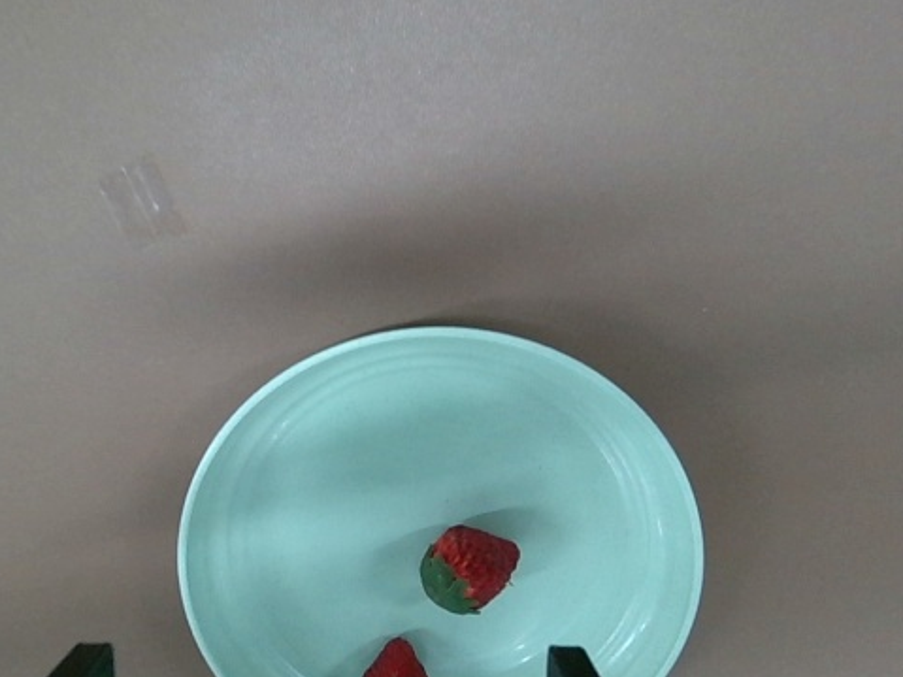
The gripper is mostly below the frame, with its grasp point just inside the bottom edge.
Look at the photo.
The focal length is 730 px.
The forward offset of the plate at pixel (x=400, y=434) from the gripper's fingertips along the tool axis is twelve centimetres.
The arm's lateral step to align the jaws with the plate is two centimetres right.
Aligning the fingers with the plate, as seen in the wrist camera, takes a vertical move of three centimetres up.
